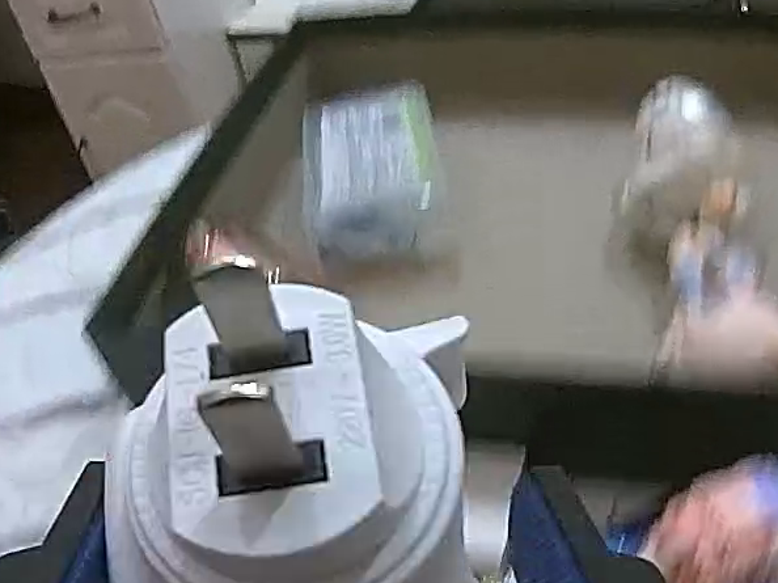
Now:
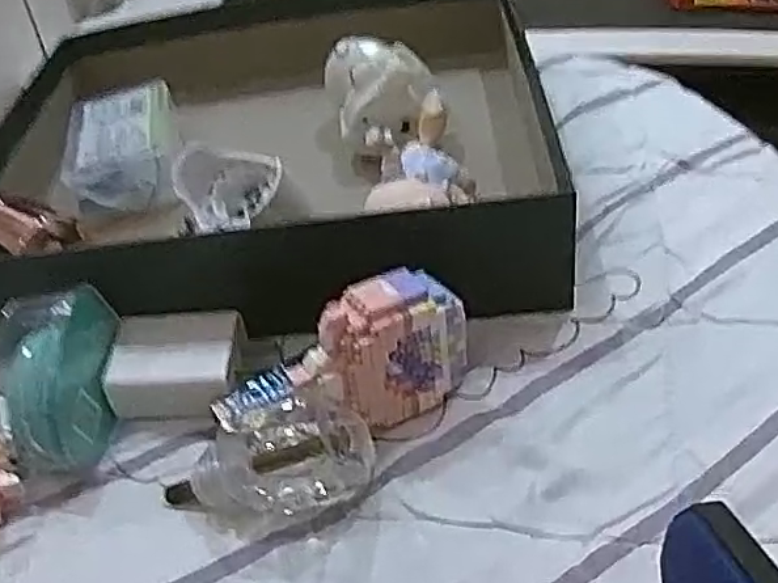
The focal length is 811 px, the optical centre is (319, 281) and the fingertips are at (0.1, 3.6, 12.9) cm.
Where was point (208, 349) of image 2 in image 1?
[480, 508]
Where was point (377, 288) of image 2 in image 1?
[741, 495]
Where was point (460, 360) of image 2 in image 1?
out of view
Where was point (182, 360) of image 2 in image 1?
[444, 519]
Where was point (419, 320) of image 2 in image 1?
out of view
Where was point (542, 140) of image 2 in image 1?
out of view
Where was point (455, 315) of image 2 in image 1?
out of view
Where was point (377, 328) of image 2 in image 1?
[732, 547]
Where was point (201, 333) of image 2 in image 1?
[473, 482]
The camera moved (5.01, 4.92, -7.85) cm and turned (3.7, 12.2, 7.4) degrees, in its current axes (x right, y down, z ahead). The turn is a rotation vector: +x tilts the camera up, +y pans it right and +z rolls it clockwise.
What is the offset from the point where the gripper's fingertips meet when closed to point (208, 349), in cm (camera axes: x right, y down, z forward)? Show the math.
In image 1: (480, 508)
Lens distortion: small
With the camera's turn undone = (480, 508) rotated by (-3.7, -12.2, -7.4) degrees = (338, 548)
Parallax in y = 548 - 349 = 199 px
Pixels from centre = 548 - 281 = 267 px
Depth = (focal length * move down - pixels from centre * move ahead) / parallax = (811 * 4.92 - 267 * (-7.85)) / 199 = (3990.12 - (-2095.95)) / 199 = 6086.07 / 199 = 30.6 cm
Right of the camera = (x - centre x) * depth / focal length = (208 - 319) * 30.6 / 811 = -4.2 cm
Down from the camera = (y - centre y) * depth / focal length = (349 - 281) * 30.6 / 811 = 2.6 cm
Offset = (right, down, depth) - fingertips = (-4.2, 2.6, 30.6) - (0.1, 3.6, 12.9) = (-4.3, -1.0, 17.7) cm
Is that point where the fingertips would close? no
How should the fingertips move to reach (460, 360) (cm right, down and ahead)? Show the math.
In image 1: out of view, so can't triangulate
Estimated depth: about 28.0 cm
Right of the camera = (x - centre x) * depth / focal length = (460 - 319) * 28.0 / 811 = 4.9 cm
Down from the camera = (y - centre y) * depth / focal length = (360 - 281) * 28.0 / 811 = 2.7 cm
Offset = (right, down, depth) - fingertips = (4.9, 2.7, 28.0) - (0.1, 3.6, 12.9) = (4.8, -0.9, 15.1) cm
Is that point where the fingertips would close? no
